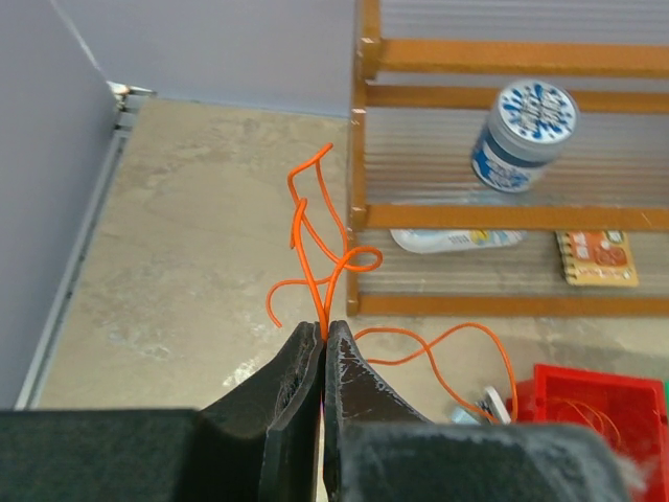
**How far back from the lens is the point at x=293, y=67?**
Around 54.0 cm.

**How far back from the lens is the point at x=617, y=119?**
Around 41.8 cm.

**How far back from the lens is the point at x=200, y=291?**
Around 51.3 cm.

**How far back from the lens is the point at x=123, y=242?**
Around 53.6 cm.

